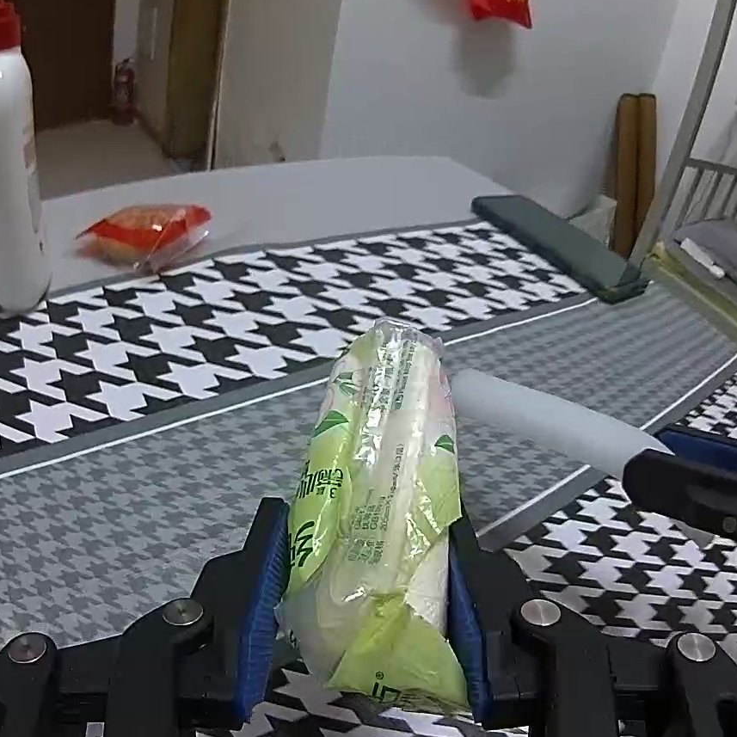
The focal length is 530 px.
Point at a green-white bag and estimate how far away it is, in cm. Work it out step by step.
Pixel: (377, 500)
Opposite edges: (289, 519), (459, 514)
Size in pixels = √((459 - 289)² + (519 - 514)²) = 170 px
Physical size ≈ 3.4 cm
Distance = focal length × physical size / size in pixels = 530 × 3.4 / 170 = 10.6 cm
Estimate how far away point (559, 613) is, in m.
0.077
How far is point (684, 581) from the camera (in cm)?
19.1
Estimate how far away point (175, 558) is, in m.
0.173
